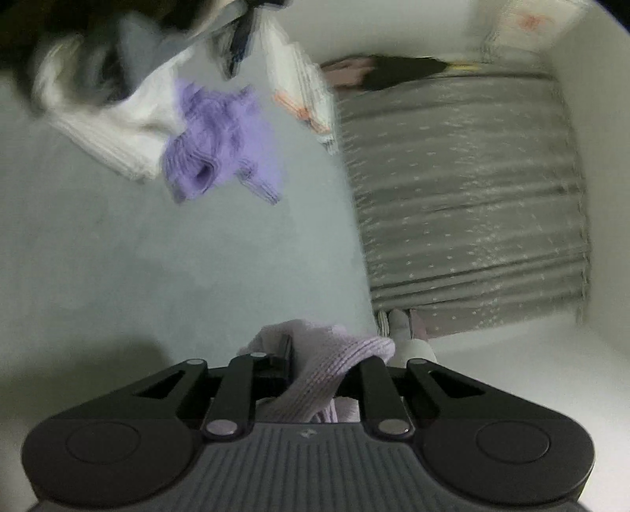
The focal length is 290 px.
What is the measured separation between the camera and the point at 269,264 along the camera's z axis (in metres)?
0.47

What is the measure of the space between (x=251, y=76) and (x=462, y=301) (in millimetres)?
2483

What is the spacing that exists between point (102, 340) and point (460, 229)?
8.275 feet

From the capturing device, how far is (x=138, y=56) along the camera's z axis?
157 mm

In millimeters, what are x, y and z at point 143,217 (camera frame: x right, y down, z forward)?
(-148, -48, 230)

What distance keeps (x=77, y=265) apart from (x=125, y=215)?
67 millimetres

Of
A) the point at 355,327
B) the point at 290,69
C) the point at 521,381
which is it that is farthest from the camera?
the point at 521,381

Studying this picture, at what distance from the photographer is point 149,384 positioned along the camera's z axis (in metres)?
0.08

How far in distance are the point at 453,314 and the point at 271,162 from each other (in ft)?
7.99

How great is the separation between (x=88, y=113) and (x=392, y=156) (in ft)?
7.89

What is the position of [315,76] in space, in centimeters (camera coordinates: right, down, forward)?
(2.8, -84.7, 106.7)

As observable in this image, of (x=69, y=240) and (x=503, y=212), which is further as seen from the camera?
(x=503, y=212)

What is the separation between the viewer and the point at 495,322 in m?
2.33

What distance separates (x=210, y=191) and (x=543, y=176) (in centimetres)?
276.1

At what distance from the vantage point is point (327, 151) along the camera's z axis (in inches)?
43.57

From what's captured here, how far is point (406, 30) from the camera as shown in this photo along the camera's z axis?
1533 millimetres

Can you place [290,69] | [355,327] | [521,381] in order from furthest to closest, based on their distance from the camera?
[521,381], [355,327], [290,69]

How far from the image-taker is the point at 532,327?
220.8cm

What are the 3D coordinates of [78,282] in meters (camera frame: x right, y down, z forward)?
(-0.162, 0.008, 0.159)

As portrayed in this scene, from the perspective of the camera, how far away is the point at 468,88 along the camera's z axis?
1902mm

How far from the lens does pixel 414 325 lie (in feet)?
8.01

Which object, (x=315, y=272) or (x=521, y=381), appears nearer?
(x=315, y=272)
